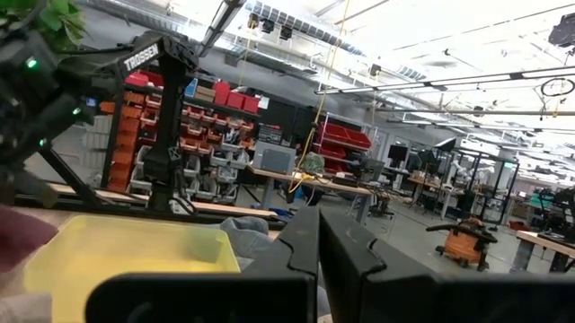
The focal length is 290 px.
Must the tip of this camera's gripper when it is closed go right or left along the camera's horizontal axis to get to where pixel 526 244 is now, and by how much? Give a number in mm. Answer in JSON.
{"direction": "right", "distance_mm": 1582}

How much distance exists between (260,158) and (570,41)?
135.81 inches

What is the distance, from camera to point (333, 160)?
4099 millimetres

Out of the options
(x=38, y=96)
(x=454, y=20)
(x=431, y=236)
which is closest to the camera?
(x=38, y=96)

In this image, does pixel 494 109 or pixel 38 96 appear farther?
pixel 494 109

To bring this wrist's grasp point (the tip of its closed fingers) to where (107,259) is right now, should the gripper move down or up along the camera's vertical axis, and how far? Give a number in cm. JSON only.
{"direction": "down", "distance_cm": 13.9}

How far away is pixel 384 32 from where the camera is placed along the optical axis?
12.793 feet

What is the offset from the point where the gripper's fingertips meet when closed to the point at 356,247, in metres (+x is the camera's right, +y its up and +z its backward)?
(0.006, -0.002, 0.040)

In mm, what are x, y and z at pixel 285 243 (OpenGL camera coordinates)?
(-1, -20, -71)

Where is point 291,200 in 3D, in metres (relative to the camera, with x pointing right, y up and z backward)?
(0.031, -0.458, -3.533)

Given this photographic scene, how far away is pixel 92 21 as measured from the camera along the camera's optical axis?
3701mm

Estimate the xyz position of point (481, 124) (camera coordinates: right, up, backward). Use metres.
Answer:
(3.160, 0.639, -4.706)

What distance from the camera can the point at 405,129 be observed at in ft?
16.58

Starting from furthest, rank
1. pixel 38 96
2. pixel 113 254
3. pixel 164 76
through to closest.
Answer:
pixel 164 76
pixel 113 254
pixel 38 96

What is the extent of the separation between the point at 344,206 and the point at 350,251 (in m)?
4.07

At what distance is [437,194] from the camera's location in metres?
4.80

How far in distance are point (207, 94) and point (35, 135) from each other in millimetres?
1778

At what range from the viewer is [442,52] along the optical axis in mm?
4002

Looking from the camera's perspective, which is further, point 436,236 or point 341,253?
point 436,236

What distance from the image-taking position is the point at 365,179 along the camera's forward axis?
3.20 m

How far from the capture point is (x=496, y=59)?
12.432ft

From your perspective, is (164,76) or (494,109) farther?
(494,109)

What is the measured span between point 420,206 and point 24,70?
5295mm

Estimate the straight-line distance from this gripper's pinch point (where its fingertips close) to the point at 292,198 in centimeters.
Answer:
346.3

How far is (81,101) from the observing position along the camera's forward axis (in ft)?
1.31

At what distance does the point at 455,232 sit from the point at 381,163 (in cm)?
109.4

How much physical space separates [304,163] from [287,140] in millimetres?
1285
